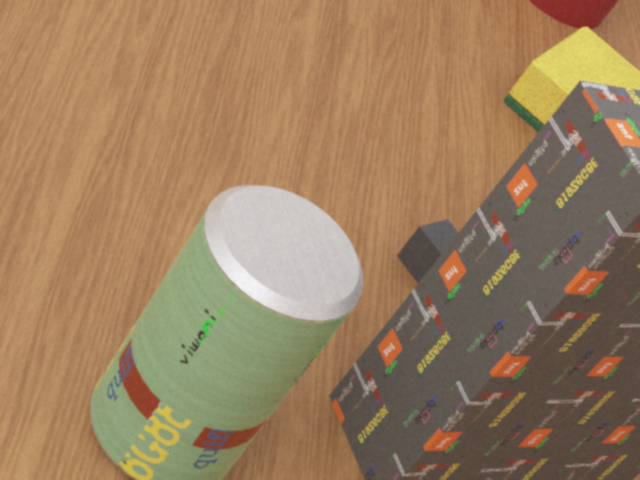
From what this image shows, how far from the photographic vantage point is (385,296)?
0.740 metres

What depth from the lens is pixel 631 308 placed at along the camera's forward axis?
0.575 meters

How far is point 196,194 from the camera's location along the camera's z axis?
0.723 metres

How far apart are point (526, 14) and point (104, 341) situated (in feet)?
1.706

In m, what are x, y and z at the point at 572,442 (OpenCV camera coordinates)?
(0.116, 0.093, 0.658)

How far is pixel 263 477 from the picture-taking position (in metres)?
0.617

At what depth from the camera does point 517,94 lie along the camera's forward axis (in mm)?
927

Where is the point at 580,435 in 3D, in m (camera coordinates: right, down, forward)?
(0.119, 0.089, 0.655)

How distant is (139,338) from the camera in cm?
55.7

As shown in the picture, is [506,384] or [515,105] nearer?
[506,384]

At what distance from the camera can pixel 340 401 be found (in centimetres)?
66.1

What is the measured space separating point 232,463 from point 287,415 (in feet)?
0.213

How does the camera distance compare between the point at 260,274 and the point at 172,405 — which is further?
the point at 172,405

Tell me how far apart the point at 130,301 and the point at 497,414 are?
172 mm

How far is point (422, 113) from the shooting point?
878 millimetres

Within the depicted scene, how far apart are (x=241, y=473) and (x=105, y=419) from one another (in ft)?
0.228

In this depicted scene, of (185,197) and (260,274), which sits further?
(185,197)
